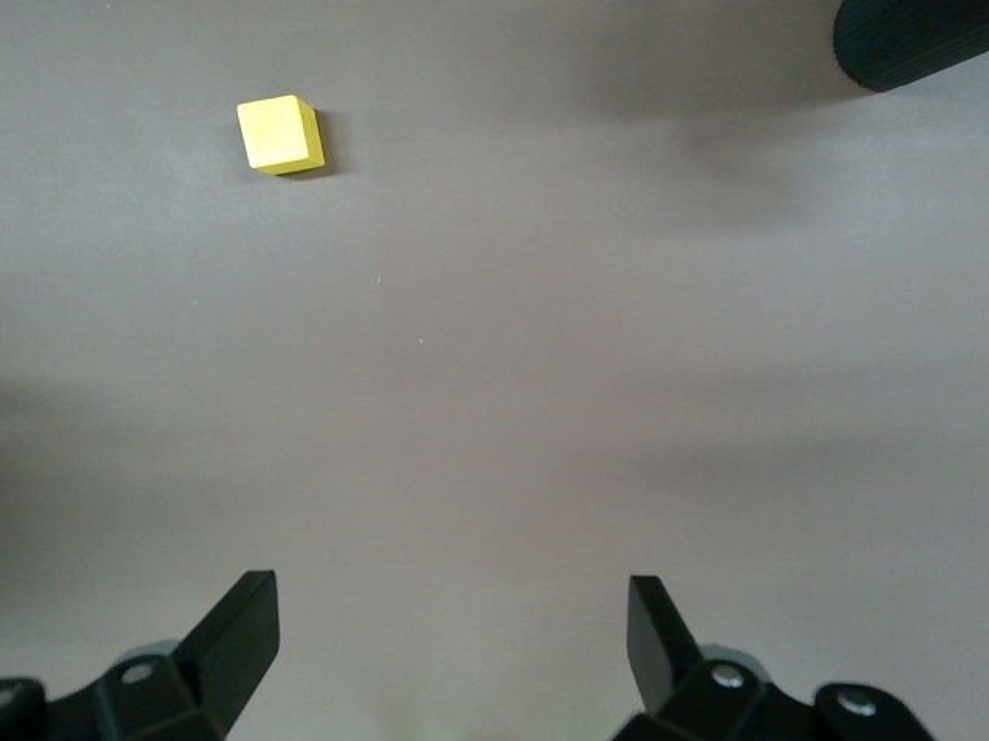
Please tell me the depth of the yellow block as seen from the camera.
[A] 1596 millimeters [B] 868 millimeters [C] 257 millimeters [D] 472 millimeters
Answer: D
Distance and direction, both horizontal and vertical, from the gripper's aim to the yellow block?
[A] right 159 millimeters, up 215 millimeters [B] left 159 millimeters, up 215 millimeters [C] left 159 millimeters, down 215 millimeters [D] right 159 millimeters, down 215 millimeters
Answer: B
